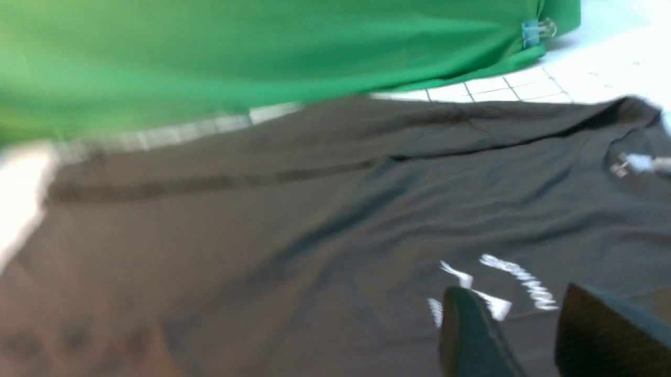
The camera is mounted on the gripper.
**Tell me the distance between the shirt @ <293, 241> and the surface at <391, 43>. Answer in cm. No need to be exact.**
34 centimeters

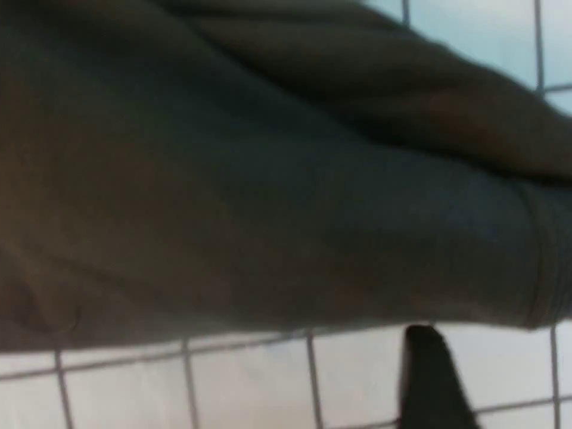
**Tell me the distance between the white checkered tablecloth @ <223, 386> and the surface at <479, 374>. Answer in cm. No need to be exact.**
10 centimeters

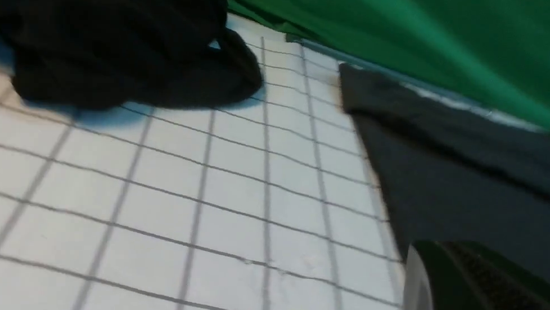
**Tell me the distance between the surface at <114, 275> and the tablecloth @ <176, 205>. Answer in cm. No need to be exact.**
7 centimeters

